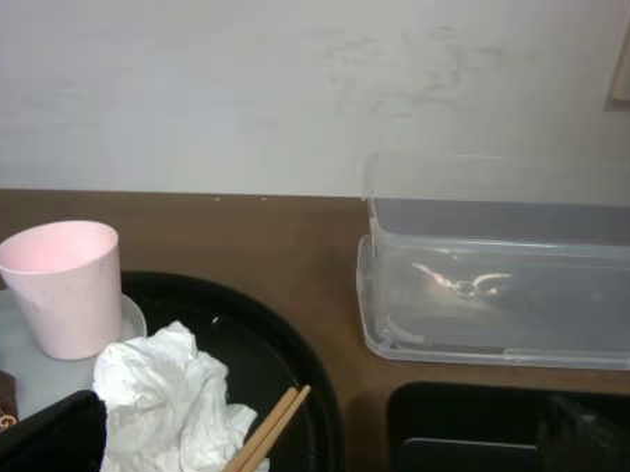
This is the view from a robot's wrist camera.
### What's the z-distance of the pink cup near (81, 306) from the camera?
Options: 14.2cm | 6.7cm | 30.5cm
30.5cm

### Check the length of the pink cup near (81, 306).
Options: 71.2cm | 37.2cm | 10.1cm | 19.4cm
10.1cm

